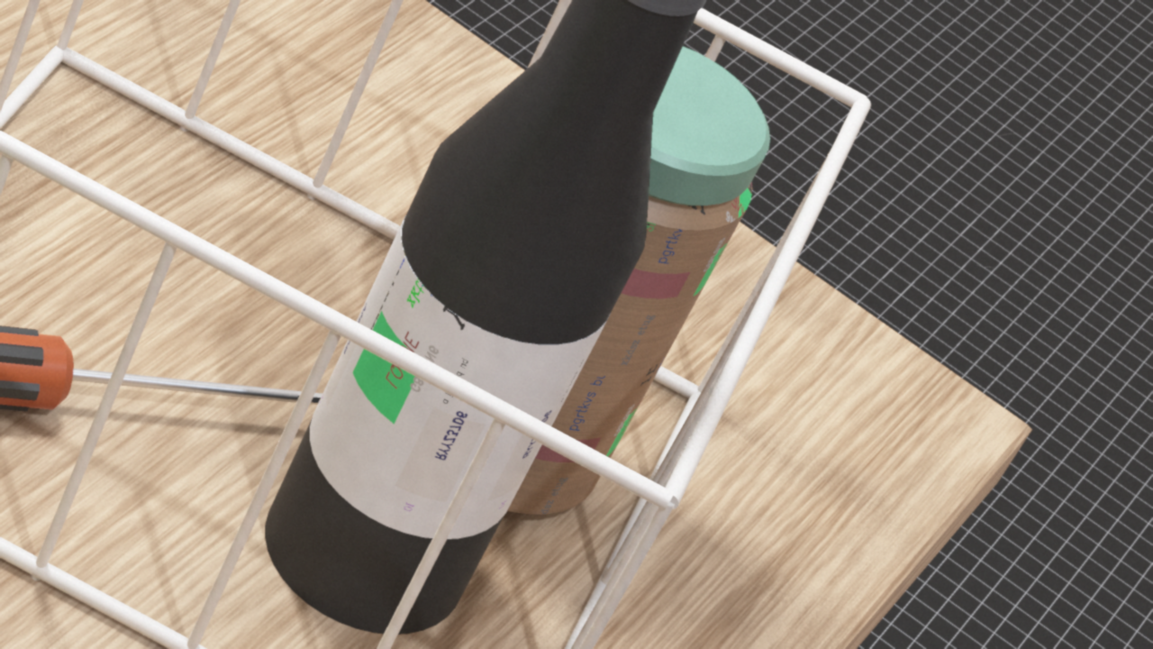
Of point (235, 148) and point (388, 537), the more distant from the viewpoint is point (235, 148).
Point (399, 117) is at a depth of 44.2 in.
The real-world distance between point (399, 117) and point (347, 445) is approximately 9.2 in.
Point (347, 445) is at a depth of 35.9 in.
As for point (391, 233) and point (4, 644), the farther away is point (391, 233).
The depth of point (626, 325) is 37.3 in.
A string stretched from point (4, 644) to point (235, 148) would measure 9.2 in.
